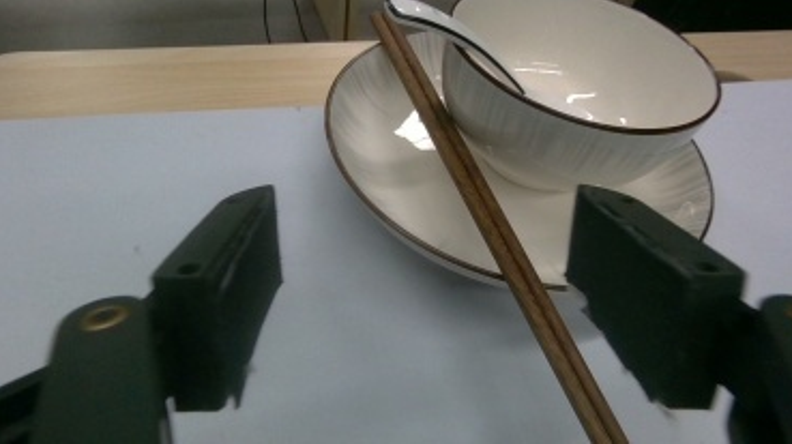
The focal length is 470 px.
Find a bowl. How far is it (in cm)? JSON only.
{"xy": [619, 104], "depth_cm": 22.4}
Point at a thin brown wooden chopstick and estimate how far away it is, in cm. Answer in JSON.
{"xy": [548, 329], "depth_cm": 14.8}
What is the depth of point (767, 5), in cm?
105.1
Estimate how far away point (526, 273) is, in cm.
16.0
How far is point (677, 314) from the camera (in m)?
0.075
